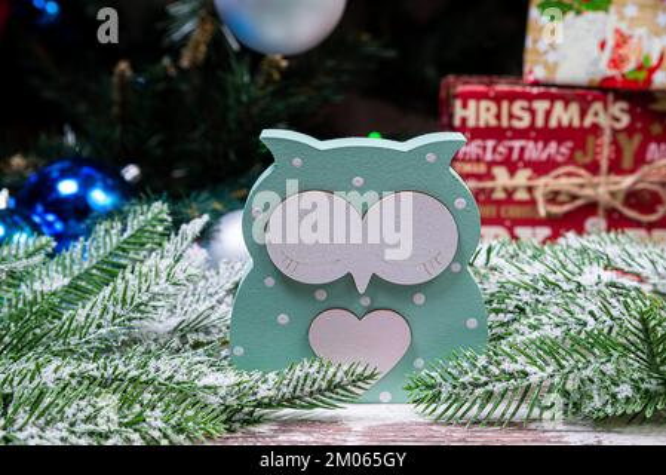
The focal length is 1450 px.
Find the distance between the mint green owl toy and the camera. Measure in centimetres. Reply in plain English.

Seen from the camera, the mint green owl toy lies at a depth of 66.1 cm.

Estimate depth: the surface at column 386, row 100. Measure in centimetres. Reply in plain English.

The distance from the camera to the surface at column 386, row 100 comes out to 120.8 cm.

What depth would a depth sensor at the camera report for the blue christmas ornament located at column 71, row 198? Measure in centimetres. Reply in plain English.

The blue christmas ornament located at column 71, row 198 is at a depth of 89.6 cm.

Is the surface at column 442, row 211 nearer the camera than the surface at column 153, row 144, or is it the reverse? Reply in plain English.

Of the surface at column 153, row 144 and the surface at column 442, row 211, the one nearer the lens is the surface at column 442, row 211.

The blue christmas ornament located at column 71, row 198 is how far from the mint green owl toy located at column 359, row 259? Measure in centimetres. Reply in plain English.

The actual distance between the mint green owl toy located at column 359, row 259 and the blue christmas ornament located at column 71, row 198 is close to 29.4 cm.

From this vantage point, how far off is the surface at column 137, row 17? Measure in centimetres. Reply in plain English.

The surface at column 137, row 17 is at a depth of 115.9 cm.

